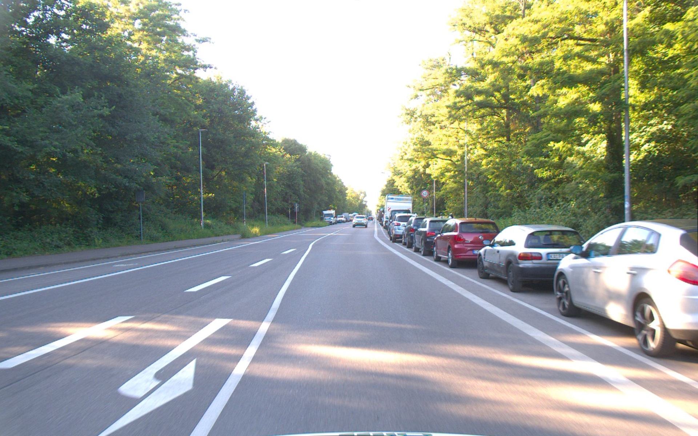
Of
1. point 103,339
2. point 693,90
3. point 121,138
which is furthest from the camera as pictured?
point 121,138

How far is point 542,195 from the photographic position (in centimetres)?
3133

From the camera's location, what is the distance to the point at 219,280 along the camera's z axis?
1384 centimetres

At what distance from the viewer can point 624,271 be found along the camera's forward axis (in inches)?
291

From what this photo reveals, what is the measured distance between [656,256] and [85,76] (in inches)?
1153

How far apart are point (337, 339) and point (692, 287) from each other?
4015 millimetres

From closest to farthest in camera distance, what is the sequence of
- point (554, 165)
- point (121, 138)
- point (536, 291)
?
point (536, 291) < point (554, 165) < point (121, 138)

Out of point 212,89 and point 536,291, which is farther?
point 212,89

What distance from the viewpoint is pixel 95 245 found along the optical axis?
30933 mm

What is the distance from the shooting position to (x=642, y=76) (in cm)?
2160

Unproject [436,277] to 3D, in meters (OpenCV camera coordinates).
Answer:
(2.03, 1.50, 14.52)

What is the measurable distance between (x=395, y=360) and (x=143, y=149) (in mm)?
30438

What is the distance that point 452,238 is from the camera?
1748 centimetres

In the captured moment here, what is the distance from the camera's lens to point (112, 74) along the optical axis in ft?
94.3

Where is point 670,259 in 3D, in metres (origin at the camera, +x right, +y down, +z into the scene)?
(3.50, 0.47, 6.50)

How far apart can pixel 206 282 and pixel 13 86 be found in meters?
15.0

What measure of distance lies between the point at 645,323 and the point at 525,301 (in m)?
3.68

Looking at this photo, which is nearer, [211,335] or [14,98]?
[211,335]

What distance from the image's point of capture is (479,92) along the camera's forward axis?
1404 inches

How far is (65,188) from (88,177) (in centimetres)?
130

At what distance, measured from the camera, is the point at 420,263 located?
61.3 ft

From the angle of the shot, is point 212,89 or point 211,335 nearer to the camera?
point 211,335

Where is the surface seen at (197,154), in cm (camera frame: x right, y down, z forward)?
(-1391, -505, 5177)
